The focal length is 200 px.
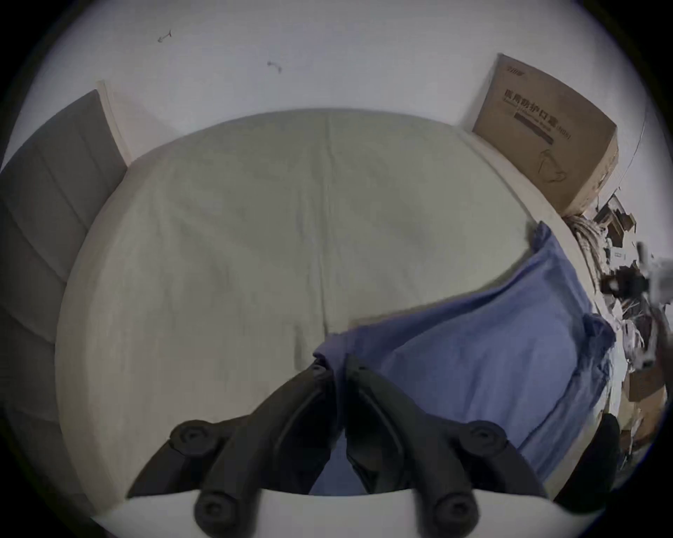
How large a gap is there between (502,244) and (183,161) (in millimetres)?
666

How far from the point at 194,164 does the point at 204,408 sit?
1.445 ft

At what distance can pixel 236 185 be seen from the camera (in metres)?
0.271

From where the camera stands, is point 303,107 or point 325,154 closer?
point 325,154

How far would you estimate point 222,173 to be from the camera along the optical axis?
0.291m

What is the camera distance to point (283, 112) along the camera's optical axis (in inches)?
19.17

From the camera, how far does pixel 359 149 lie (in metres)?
0.351

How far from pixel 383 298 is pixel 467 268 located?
0.126m

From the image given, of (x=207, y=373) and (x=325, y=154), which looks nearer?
(x=207, y=373)

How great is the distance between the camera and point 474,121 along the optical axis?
638 millimetres

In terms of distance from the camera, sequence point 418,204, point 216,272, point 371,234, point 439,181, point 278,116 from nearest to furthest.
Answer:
point 216,272 → point 371,234 → point 418,204 → point 439,181 → point 278,116

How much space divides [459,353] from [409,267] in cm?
10.7

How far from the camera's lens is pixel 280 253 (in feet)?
0.690

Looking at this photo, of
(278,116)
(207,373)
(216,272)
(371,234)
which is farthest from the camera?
(278,116)

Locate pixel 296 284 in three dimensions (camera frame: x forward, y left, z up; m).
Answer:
(0.193, 0.040, -0.015)

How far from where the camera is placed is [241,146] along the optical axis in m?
0.346

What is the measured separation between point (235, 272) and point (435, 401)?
231 millimetres

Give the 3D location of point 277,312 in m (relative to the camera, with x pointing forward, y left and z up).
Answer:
(0.177, 0.055, -0.039)

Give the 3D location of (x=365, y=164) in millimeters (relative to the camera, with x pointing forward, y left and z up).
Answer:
(320, -52, 189)

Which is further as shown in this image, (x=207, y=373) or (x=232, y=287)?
(x=232, y=287)

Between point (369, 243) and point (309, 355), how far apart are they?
137mm

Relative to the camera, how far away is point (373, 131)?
422 mm

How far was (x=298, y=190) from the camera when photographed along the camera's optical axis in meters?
0.266
